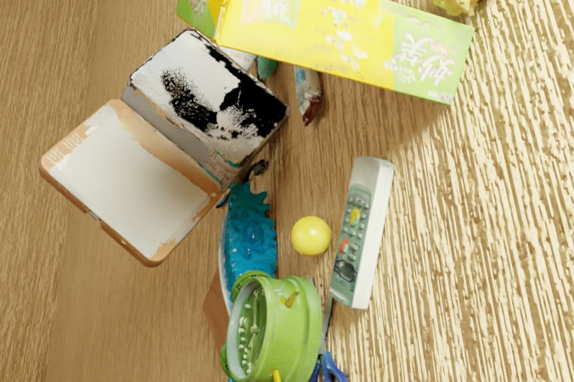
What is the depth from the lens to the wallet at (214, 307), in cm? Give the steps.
Edge pixels: (216, 274), (218, 350)
Real span parallel to the image plane: about 9.9 cm
Apparent span = sqrt((218 - 216)^2 + (350 - 274)^2) = 76 px
Focal length: about 780 px
Distance from the camera = focal length * real span / apparent span = 780 * 9.9 / 76 = 101.6 cm
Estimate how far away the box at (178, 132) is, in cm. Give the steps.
Edge pixels: (235, 63), (93, 218)
Real span parallel to the image plane: about 24.9 cm
Apparent span = sqrt((235 - 93)^2 + (218 - 63)^2) = 210 px
Distance from the camera = focal length * real span / apparent span = 780 * 24.9 / 210 = 92.5 cm
